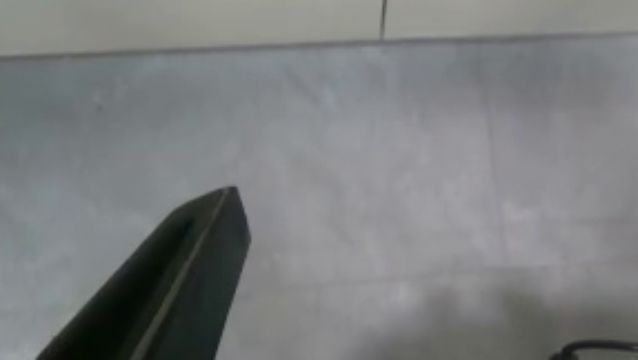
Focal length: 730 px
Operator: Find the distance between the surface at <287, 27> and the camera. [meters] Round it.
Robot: 0.63
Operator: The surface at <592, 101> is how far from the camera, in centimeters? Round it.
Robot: 77
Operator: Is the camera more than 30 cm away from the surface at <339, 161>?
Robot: Yes.
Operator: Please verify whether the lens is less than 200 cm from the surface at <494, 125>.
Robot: Yes.
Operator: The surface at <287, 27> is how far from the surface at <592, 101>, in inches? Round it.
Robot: 14
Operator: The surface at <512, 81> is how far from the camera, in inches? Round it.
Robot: 31
